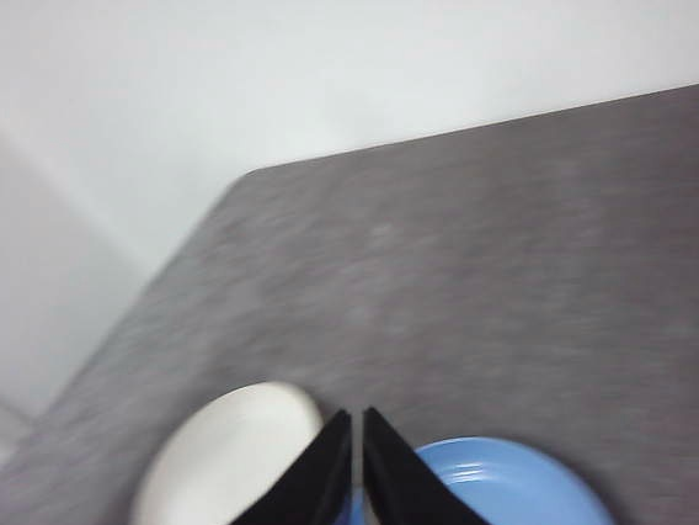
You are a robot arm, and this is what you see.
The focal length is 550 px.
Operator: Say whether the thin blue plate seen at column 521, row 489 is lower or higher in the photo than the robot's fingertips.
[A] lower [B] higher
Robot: A
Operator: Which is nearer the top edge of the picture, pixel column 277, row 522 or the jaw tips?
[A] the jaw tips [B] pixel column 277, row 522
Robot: A
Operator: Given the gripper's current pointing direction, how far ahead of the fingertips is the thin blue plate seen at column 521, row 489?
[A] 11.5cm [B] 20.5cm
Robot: B
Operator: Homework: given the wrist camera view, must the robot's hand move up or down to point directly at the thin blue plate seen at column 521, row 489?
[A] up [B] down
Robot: B
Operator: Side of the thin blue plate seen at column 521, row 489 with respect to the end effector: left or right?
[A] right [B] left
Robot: A
